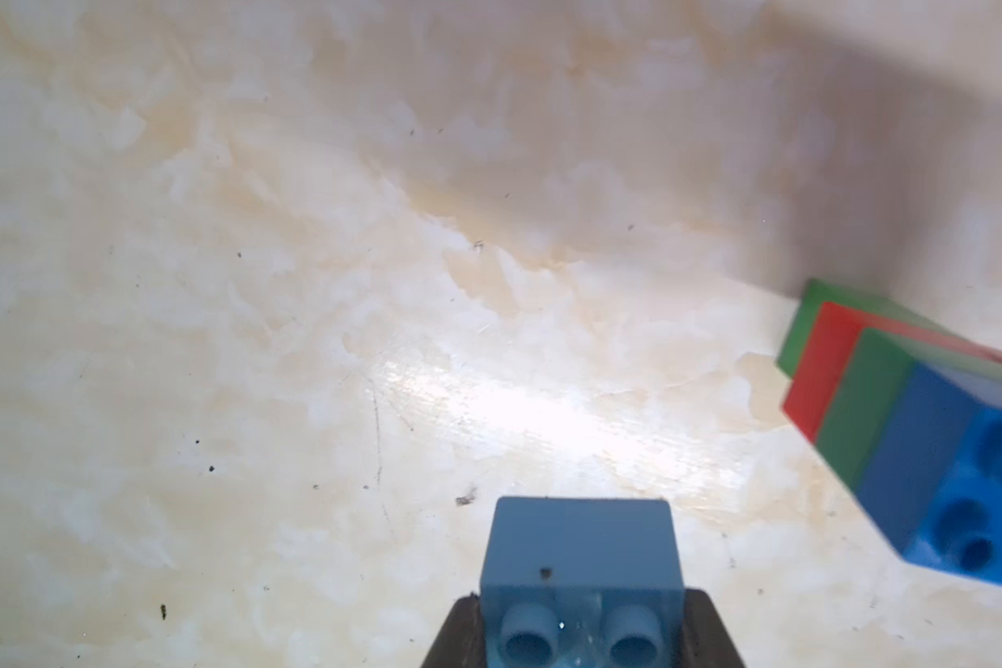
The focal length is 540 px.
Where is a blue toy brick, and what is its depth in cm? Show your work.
Pixel: (583, 580)
Opposite edges: (484, 618), (681, 623)
Size in pixels = sqrt((681 - 484)^2 + (623 - 618)^2) = 197 px
Real size ≈ 3.1 cm
Distance = focal length * real size / size in pixels = 540 * 3.1 / 197 = 8.5 cm
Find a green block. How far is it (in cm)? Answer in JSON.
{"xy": [885, 354], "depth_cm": 11.6}
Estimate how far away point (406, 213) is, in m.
0.169
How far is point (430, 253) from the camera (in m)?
0.173
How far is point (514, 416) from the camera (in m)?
0.192
